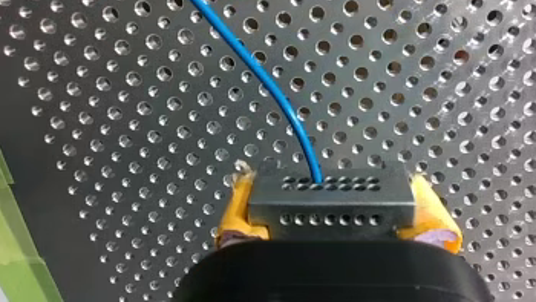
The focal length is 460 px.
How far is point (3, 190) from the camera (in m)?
0.325
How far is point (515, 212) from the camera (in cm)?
32.0
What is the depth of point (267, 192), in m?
0.125
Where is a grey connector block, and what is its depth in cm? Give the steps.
Position in the image: (359, 206)
Edges: (250, 201), (414, 201)
Span in pixels = 414 - 250 = 164 px
Physical span ≈ 4.3 cm
Distance = focal length × physical span / span in pixels = 460 × 4.3 / 164 = 12.1 cm
